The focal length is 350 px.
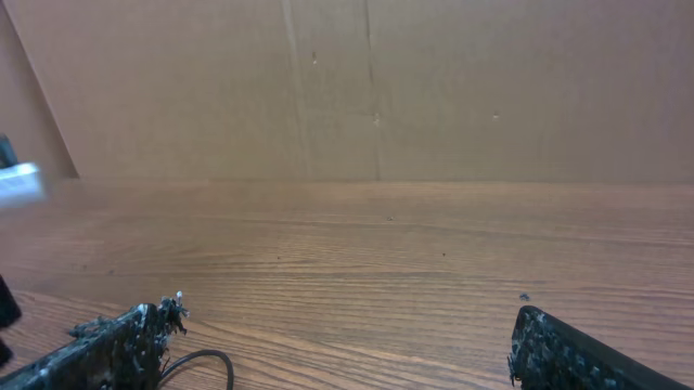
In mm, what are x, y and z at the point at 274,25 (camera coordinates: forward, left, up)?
(599, 118, 288)

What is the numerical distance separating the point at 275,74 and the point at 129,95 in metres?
0.369

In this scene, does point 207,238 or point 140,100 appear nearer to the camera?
point 207,238

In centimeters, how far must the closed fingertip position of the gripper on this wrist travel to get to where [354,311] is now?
27.6

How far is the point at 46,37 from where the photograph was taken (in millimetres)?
771

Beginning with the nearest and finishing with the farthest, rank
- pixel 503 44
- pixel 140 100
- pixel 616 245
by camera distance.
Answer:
pixel 616 245 → pixel 503 44 → pixel 140 100

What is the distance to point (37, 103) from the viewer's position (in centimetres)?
86.9

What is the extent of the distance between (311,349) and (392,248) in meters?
0.173

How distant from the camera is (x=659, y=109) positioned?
477mm

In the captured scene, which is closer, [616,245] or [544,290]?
[544,290]

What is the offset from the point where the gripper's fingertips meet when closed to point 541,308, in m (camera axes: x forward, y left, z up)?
(0.234, -0.186, -0.073)

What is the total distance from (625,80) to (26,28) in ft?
3.776

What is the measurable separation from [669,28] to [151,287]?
2.386 feet

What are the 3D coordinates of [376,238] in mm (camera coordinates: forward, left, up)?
(475, -44, -61)

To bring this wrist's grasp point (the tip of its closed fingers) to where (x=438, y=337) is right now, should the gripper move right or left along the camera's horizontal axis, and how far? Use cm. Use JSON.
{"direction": "right", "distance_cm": 8.5}

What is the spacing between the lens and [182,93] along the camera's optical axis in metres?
0.717

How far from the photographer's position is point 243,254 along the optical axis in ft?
1.579

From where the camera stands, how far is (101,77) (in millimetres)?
768

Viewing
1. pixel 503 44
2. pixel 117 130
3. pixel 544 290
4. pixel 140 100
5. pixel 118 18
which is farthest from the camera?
pixel 117 130

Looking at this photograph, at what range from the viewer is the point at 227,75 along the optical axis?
66.8 centimetres

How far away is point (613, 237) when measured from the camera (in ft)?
1.342

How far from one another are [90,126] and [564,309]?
1.004 meters

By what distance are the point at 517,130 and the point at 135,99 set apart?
0.767 m

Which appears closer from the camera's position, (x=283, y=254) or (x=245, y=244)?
(x=283, y=254)

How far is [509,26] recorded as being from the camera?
492 millimetres

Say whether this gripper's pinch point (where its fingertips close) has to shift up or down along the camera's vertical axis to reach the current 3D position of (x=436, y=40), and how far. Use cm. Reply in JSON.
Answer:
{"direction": "up", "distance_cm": 26.6}

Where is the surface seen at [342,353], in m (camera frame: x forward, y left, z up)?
(0.312, 0.002, -0.142)
